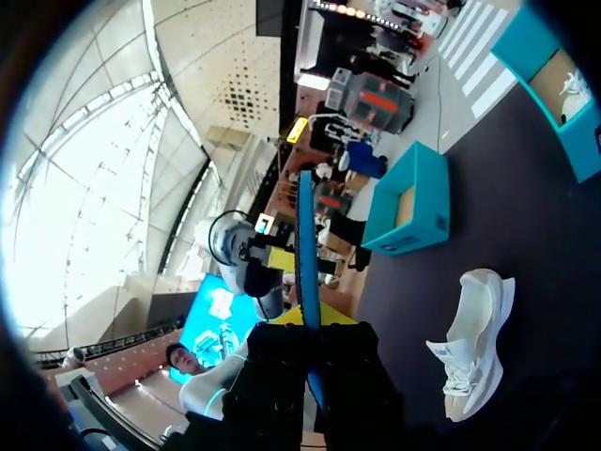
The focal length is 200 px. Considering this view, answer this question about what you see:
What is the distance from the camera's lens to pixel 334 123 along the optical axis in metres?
5.071

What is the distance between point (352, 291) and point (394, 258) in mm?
2567

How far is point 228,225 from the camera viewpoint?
1.229 feet

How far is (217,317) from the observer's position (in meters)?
1.339

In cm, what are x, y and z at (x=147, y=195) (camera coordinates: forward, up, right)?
(372.7, 91.5, -428.4)

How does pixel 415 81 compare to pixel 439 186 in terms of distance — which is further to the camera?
pixel 415 81

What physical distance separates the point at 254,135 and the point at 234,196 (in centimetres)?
235.7

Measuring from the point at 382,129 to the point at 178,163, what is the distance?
214.34 inches

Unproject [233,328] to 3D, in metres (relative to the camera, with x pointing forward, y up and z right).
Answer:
(1.329, -0.761, -0.630)

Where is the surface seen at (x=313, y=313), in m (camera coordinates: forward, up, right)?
(0.087, -0.038, 0.000)

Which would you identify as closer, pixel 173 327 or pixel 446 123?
pixel 446 123

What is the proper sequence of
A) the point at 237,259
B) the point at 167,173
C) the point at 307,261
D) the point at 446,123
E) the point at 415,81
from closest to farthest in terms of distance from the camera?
the point at 307,261
the point at 237,259
the point at 446,123
the point at 415,81
the point at 167,173

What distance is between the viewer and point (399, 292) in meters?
0.634

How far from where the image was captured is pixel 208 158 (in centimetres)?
583.1

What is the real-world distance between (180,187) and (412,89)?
21.418ft

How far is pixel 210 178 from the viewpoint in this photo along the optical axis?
5.860 metres

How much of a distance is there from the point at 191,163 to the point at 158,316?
4.818 metres

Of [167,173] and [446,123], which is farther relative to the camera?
[167,173]

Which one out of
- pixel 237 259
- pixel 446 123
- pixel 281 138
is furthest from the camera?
pixel 281 138

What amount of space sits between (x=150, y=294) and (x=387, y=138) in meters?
7.422

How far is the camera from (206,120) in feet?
18.046

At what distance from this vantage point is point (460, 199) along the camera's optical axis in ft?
1.447

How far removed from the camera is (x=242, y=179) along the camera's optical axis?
20.797 feet
